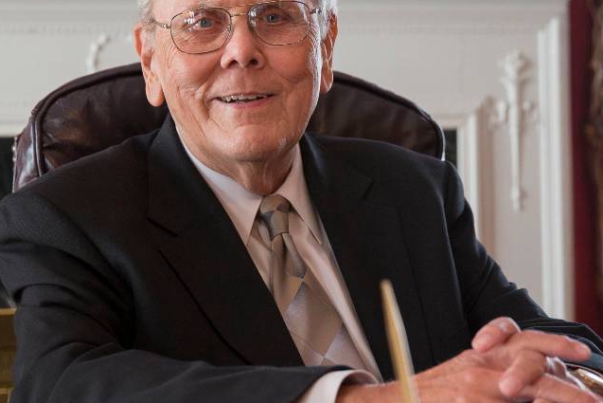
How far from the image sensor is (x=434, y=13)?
11.3 feet

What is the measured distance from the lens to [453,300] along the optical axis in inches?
66.2

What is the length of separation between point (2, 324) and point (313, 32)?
1879mm

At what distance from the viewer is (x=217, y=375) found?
3.83ft

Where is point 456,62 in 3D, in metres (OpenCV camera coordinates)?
(0.47, -0.42, 3.49)

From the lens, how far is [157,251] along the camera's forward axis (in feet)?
4.91

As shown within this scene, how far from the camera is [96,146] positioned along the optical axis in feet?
5.97

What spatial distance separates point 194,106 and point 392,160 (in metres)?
0.37

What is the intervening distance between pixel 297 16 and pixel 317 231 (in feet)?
1.05

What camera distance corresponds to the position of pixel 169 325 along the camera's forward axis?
1456mm

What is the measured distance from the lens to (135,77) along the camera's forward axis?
189cm

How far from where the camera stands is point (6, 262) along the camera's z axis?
147 cm

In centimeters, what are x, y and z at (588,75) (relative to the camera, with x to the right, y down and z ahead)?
(92, -40, 365)

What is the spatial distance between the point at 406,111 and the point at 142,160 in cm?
57

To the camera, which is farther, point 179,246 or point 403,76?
point 403,76

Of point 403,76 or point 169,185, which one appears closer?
point 169,185

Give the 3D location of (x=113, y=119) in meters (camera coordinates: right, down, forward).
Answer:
(-0.30, -0.13, 1.85)

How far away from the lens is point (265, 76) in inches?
64.5

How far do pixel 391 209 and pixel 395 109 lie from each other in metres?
0.33

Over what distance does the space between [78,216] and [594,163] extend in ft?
8.13

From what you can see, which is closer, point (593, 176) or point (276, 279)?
point (276, 279)
